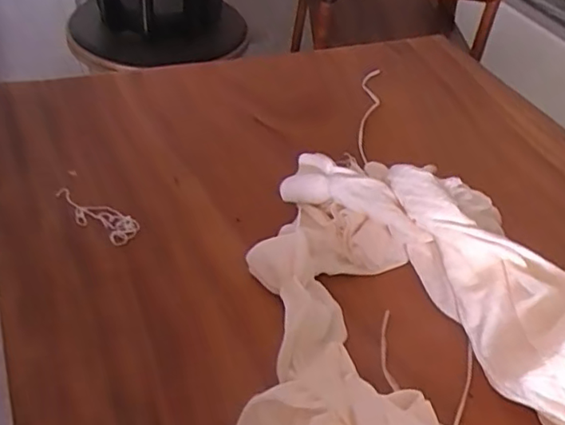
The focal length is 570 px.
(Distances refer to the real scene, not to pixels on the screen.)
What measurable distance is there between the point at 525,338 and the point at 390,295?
134 millimetres

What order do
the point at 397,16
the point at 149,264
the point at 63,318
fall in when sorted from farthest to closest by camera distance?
the point at 397,16
the point at 149,264
the point at 63,318

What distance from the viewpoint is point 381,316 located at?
565 mm

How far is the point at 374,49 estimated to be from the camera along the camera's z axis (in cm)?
100.3

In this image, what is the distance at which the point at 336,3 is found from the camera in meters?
1.54

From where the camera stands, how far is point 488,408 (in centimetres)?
51.1

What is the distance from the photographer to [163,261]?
0.58 metres

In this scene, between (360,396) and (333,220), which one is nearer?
(360,396)

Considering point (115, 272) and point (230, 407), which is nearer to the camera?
point (230, 407)

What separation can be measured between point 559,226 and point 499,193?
0.08m

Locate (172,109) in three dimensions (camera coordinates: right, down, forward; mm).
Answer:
(-153, -143, 799)

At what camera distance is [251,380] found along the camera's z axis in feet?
1.59

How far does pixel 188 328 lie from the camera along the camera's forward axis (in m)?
0.52

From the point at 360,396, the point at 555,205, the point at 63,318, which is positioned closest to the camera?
the point at 360,396

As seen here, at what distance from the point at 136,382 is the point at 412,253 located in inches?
12.39

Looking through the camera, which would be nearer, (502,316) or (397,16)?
(502,316)

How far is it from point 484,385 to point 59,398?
0.37m

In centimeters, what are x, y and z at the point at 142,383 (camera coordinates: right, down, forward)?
(-11.6, 14.1, 47.3)

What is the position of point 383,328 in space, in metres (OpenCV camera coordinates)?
(0.098, 0.112, 0.554)

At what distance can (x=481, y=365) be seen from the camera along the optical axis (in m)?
0.53

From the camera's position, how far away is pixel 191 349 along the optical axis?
0.50 m

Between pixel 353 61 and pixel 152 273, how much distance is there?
553mm

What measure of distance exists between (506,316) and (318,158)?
253 mm
